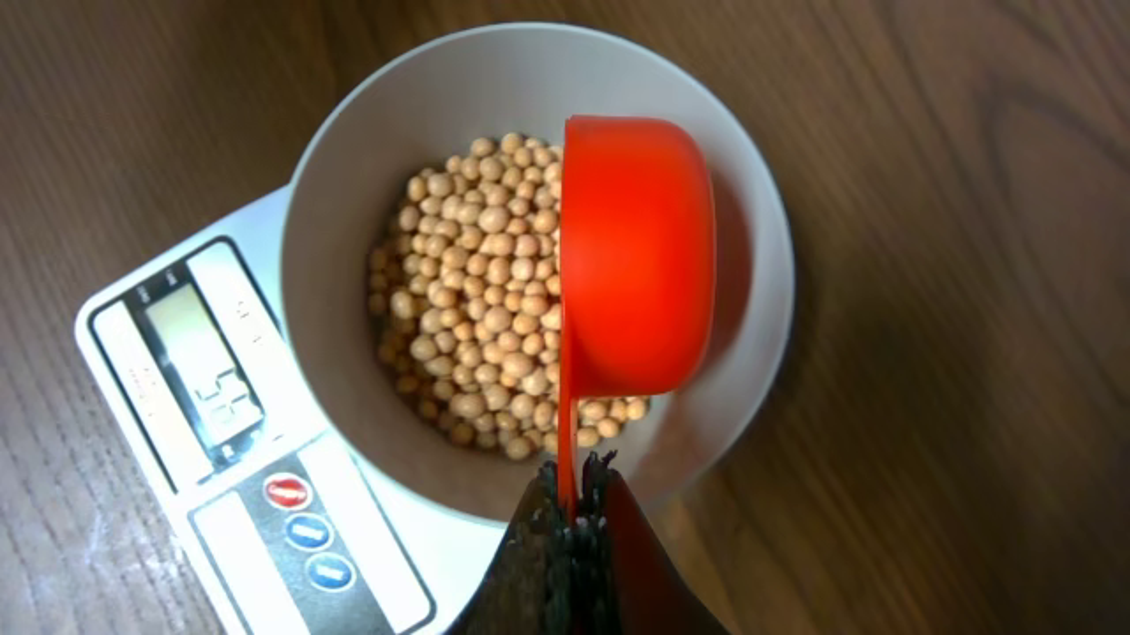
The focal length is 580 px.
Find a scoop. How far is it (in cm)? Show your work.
Location: (638, 200)
Endpoints: (563, 317), (711, 318)
Size in pixels = sqrt((711 - 563)^2 + (318 - 317)^2) = 148 px
Actual size ≈ 2.9 cm
Distance = focal length * actual size / size in pixels = 580 * 2.9 / 148 = 11.4 cm
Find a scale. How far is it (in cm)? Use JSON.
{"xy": [323, 552], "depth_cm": 18.0}
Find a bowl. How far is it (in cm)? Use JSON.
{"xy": [504, 78], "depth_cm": 15.2}
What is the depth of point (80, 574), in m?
0.190
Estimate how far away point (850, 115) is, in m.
0.241
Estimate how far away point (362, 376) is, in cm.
14.6
